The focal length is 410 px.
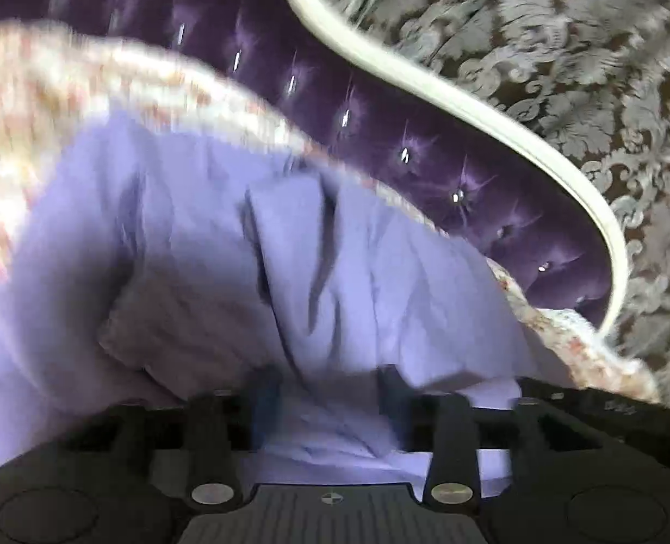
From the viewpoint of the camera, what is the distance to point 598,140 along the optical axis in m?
0.491

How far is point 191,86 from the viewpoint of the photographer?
41.7 centimetres

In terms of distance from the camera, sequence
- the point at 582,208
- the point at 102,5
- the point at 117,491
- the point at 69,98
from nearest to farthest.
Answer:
1. the point at 117,491
2. the point at 69,98
3. the point at 102,5
4. the point at 582,208

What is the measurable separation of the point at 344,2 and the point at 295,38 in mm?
96

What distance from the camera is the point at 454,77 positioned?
0.519m

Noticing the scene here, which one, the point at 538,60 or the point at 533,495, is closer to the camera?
the point at 533,495

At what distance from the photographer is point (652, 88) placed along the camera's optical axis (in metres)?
0.399

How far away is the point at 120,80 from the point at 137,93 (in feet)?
0.114

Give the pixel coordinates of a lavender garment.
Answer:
(205, 245)

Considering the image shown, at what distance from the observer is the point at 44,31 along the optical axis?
0.349 m

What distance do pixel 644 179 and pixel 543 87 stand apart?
9.03 inches

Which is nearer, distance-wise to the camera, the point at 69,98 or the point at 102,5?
the point at 69,98

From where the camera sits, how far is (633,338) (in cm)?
61.2

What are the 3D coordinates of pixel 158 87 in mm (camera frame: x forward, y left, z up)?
(377, 191, 202)

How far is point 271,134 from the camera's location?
1.446 feet

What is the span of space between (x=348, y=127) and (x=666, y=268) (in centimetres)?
58.6

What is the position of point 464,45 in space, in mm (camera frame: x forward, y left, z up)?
(484, -182, 319)

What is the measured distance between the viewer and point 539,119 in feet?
1.762
